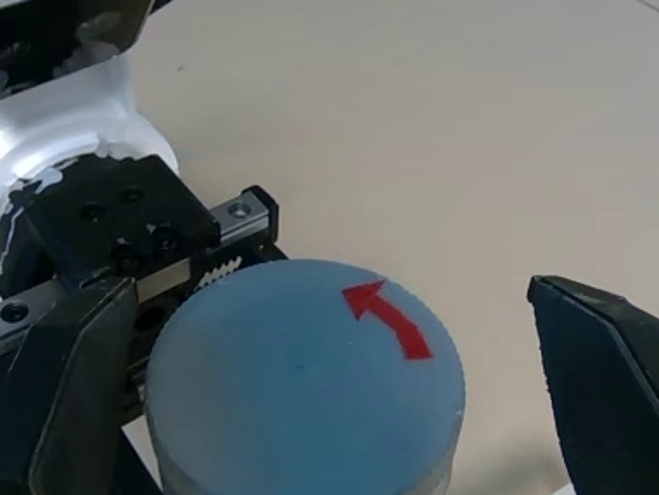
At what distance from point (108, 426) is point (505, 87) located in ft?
1.54

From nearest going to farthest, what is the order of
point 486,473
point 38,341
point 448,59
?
point 38,341
point 486,473
point 448,59

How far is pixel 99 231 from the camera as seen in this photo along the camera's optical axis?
140 millimetres

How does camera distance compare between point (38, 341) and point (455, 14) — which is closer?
point (38, 341)

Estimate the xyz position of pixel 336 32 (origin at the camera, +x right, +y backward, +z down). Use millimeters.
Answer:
(5, -576, -181)

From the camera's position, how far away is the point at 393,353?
0.11 m

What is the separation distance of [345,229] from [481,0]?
31.5 cm

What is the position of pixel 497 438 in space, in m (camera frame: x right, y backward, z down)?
(0.077, -0.317, 0.088)

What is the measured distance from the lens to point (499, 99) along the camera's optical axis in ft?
1.66

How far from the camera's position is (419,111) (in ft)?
1.63

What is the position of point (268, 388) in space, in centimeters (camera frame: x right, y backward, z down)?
(-0.9, -10.4, 2.2)

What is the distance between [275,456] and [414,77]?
0.47m

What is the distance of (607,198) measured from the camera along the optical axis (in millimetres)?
431

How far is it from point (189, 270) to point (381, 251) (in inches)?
10.26

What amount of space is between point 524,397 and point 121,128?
241 mm

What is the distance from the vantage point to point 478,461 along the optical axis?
30.9 centimetres

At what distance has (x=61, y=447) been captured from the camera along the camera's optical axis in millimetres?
85

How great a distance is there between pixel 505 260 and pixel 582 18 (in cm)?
30.3

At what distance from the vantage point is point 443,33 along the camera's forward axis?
575 millimetres

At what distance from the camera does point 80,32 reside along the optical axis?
0.14 meters

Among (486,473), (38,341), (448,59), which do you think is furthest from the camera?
(448,59)

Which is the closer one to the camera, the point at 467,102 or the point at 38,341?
the point at 38,341

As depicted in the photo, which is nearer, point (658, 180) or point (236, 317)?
point (236, 317)
